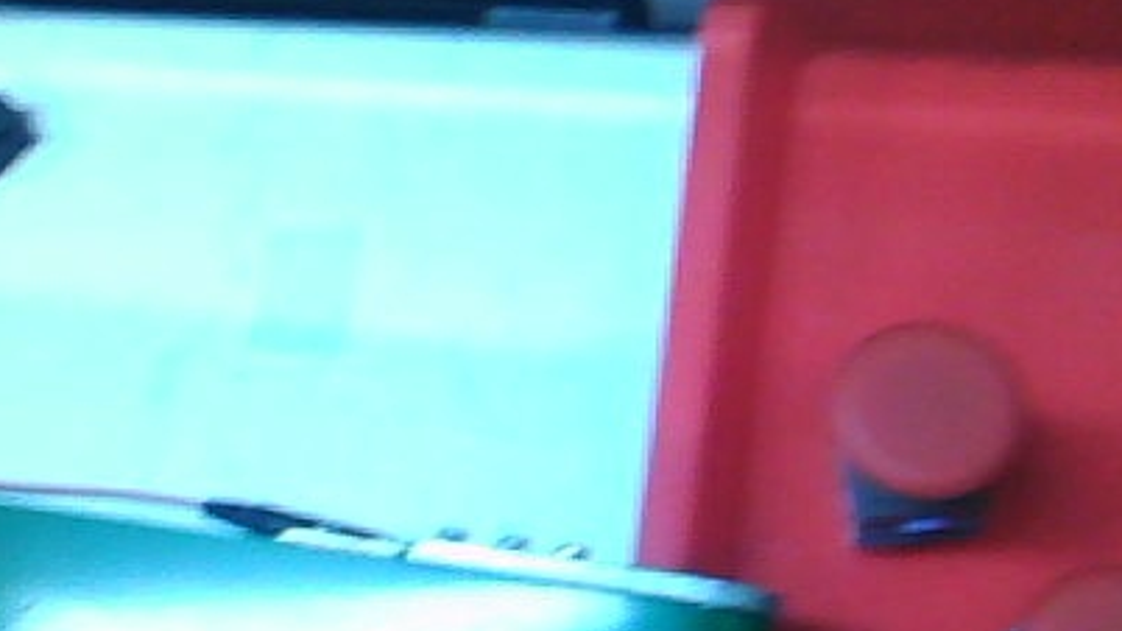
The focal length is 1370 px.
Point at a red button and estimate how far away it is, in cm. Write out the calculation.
Pixel: (928, 417)
Endpoints: (928, 325), (928, 498)
Span in the image = 498 - 325 = 173 px
Real span ≈ 3.6 cm
Depth = focal length * real span / span in the image = 1370 * 3.6 / 173 = 28.5 cm
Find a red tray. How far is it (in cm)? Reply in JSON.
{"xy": [1064, 166], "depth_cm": 36.3}
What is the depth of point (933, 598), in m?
0.345
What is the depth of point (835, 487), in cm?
35.8
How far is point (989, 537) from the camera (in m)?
0.345
